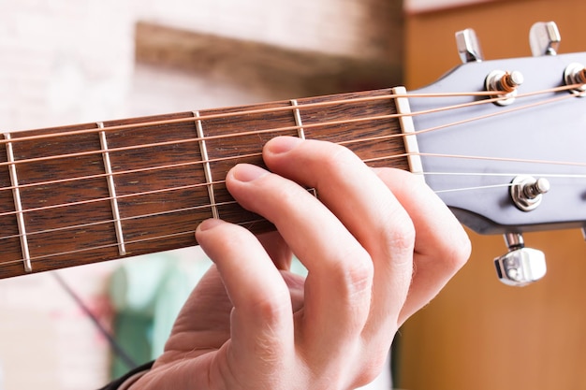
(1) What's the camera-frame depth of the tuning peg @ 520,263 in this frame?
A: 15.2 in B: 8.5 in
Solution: A
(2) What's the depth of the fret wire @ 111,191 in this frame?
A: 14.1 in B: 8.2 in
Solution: A
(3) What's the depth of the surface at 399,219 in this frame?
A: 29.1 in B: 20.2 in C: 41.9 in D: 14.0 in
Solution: D
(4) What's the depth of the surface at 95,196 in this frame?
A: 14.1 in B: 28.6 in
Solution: A
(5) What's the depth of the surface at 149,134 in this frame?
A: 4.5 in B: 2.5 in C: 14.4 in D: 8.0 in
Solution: C
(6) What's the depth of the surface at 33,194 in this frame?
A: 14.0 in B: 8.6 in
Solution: A
